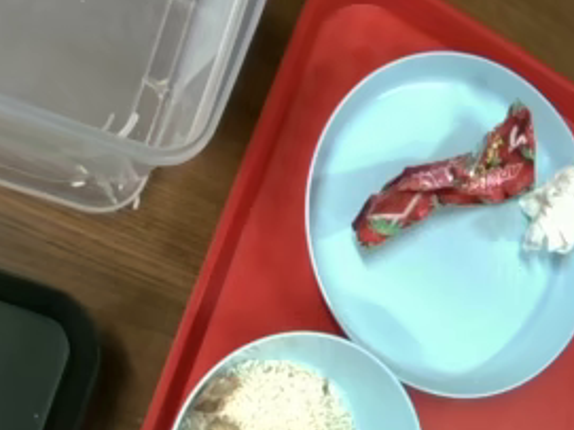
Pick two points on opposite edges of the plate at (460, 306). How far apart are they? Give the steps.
True span ≈ 18.4 cm
Edge pixels: (423, 56), (478, 397)
Apparent span = √((478 - 423)² + (397 - 56)²) = 345 px
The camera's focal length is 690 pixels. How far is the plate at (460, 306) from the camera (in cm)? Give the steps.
Distance = focal length × true span / apparent span = 690 × 18.4 / 345 = 36.8 cm
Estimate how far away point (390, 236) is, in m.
0.345
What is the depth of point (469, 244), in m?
0.385
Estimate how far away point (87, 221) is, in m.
0.311
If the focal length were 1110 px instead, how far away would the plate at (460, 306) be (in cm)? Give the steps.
Distance = focal length × true span / apparent span = 1110 × 18.4 / 345 = 59.2 cm
